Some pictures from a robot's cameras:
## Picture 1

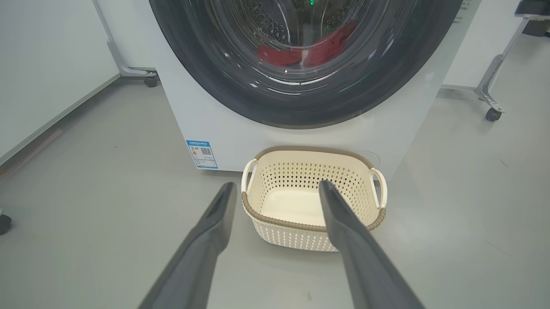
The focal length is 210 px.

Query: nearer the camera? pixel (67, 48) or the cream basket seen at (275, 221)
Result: The cream basket seen at (275, 221).
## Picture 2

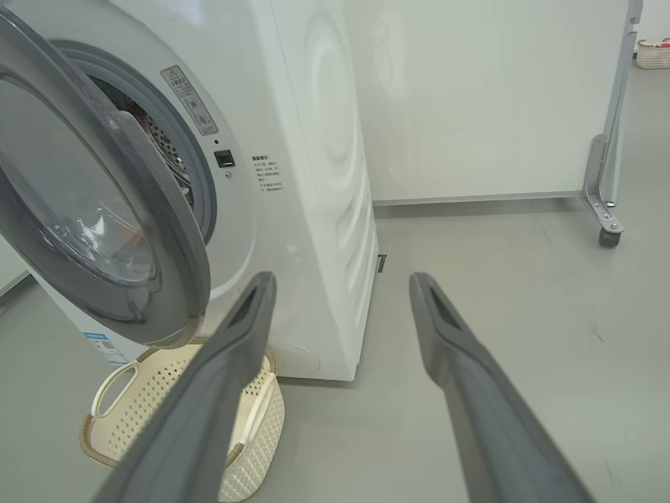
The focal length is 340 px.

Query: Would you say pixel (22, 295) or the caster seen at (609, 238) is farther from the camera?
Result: Pixel (22, 295).
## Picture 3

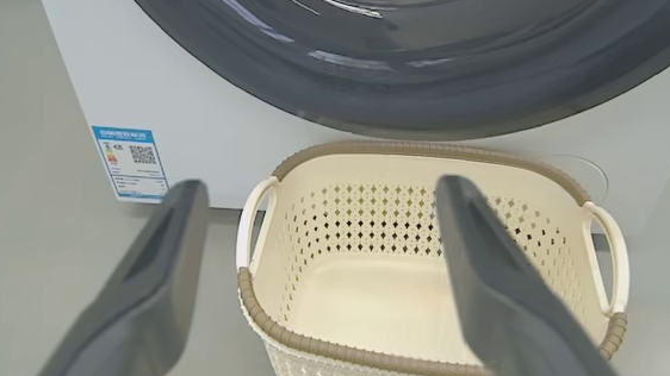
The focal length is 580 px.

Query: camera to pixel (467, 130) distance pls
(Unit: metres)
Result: 0.423 metres.
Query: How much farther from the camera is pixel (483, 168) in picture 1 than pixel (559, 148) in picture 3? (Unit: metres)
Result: 0.194 metres.
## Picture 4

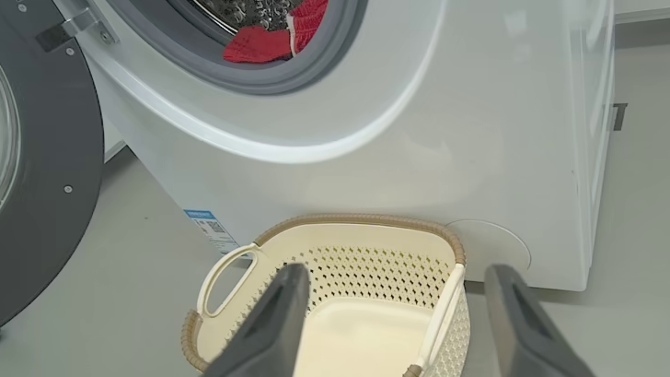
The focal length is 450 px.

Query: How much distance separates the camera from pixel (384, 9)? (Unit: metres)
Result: 0.398 metres.
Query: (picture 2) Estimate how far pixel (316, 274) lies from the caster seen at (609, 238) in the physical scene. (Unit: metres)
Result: 0.742 metres.
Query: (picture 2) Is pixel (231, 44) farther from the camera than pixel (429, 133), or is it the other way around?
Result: Pixel (429, 133).
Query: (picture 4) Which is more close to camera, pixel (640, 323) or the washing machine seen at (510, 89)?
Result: The washing machine seen at (510, 89).
